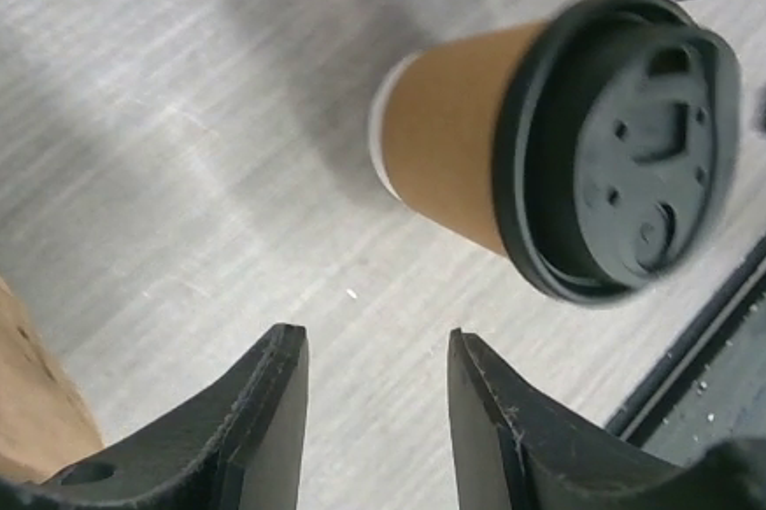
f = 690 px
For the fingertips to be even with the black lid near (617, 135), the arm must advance two inches.
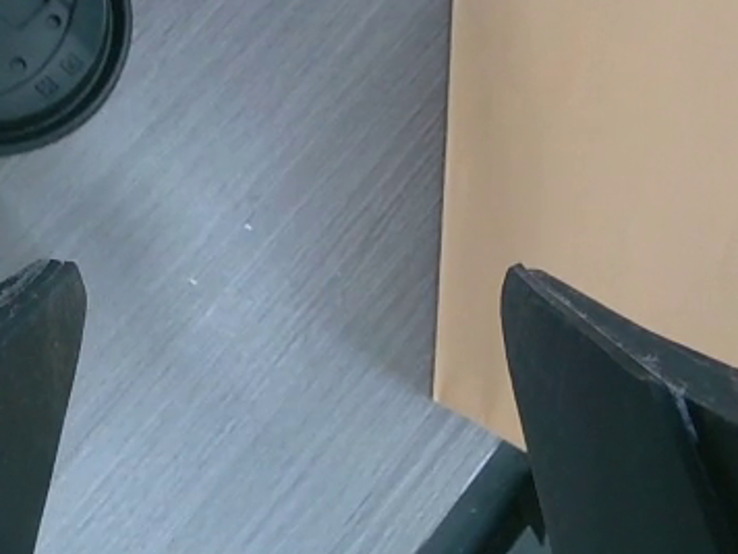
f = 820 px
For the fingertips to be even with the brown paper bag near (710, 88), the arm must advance four inches.
